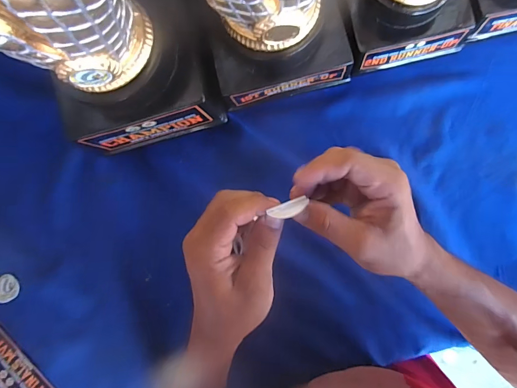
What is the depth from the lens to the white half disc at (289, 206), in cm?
26.0
